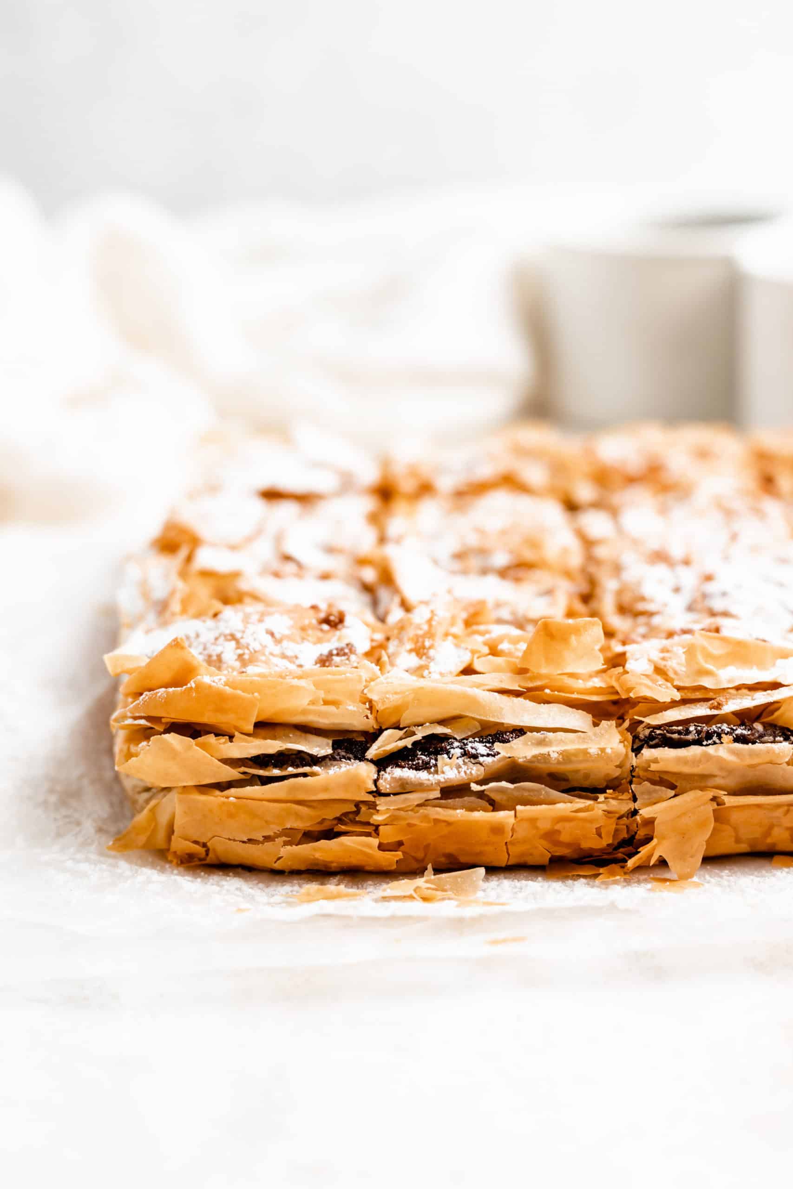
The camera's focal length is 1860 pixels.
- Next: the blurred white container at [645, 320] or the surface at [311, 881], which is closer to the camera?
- The surface at [311, 881]
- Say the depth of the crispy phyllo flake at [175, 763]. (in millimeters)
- 391 millimeters
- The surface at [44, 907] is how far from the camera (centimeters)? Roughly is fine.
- 39 centimeters
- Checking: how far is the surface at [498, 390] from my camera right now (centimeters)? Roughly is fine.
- 73 centimeters
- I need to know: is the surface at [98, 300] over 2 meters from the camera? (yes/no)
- No
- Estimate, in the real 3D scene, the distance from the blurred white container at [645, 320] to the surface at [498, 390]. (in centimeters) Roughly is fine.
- 7 centimeters
